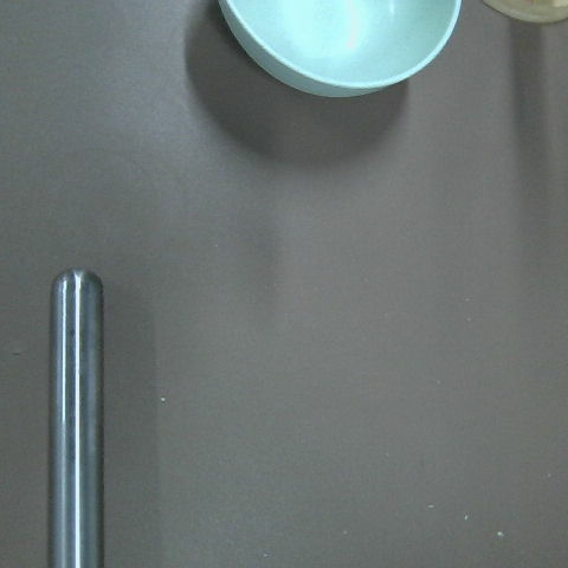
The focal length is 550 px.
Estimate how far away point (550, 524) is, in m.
0.34
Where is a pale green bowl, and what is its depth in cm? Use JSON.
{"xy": [329, 47], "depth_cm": 31.5}
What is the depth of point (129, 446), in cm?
27.9
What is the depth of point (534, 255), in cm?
35.4
